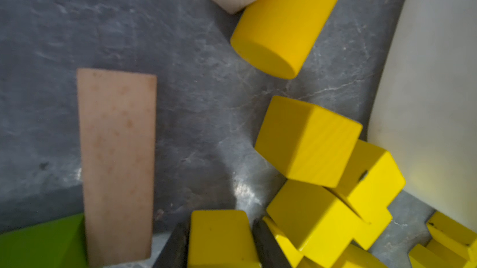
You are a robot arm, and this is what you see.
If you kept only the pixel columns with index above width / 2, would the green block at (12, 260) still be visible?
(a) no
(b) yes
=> (a)
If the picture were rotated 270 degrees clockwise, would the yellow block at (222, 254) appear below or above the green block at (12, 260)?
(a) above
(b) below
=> (a)
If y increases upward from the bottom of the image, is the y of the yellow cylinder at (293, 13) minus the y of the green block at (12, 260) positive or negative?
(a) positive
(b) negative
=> (a)
